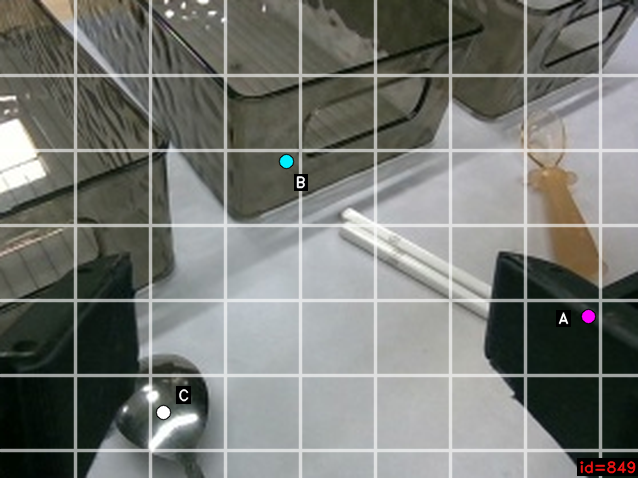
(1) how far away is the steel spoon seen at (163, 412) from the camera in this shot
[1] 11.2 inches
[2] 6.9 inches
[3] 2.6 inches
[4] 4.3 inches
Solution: 2
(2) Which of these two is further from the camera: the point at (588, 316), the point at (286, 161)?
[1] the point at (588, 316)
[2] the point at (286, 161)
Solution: 2
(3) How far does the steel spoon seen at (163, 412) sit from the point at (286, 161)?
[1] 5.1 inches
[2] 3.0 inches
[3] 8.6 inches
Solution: 1
